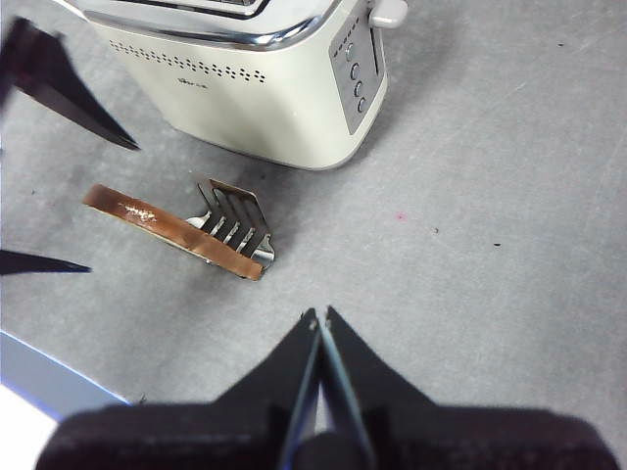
Teleop check — nudging the hand 60 cm forward, would it still be short of the toaster @ [275, 80]? Write 1 for yes and 0 for no.
0
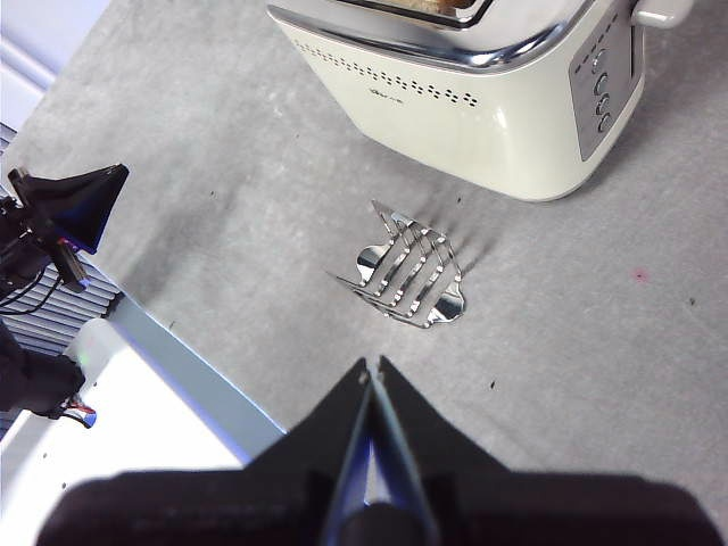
Teleop check — nudging the hand 44 cm forward, would it still be short of the toaster @ [509, 96]? Write 1 for yes and 0 for no.
0
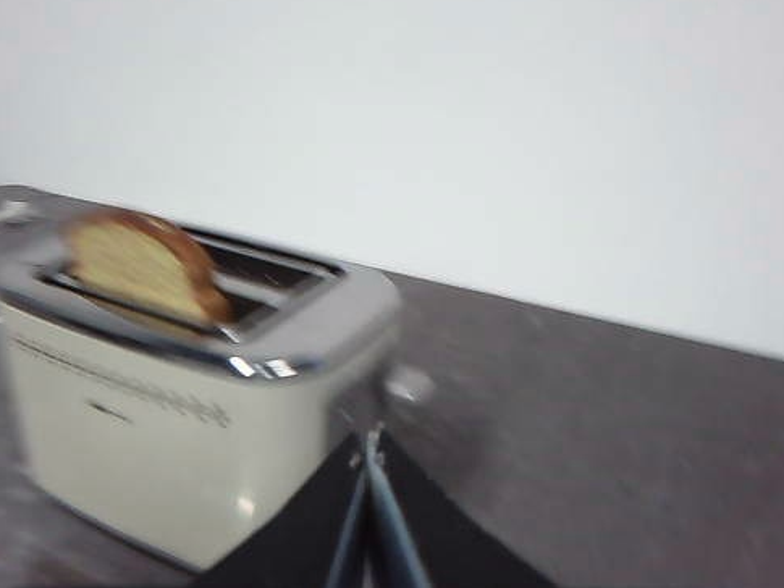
Teleop check — nudging the hand 50 cm forward, would it still be short of the toaster @ [173, 428]? Write 1 for yes and 0 for no.
0
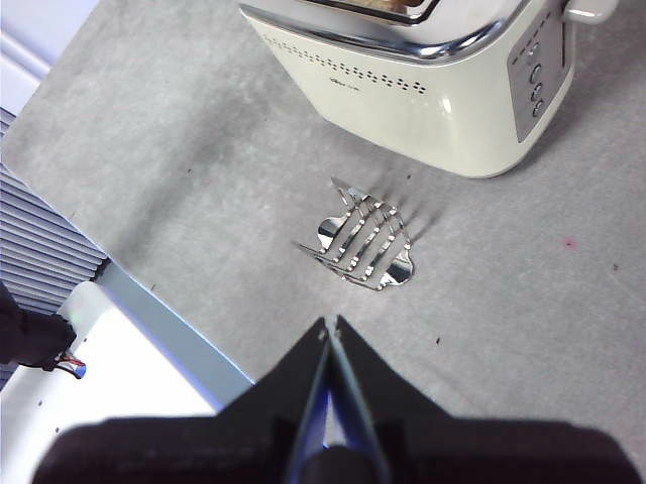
Teleop check — nudging the hand 30 cm forward, would it still be short of the toaster @ [454, 85]? Write 1 for yes and 0 for no.
0
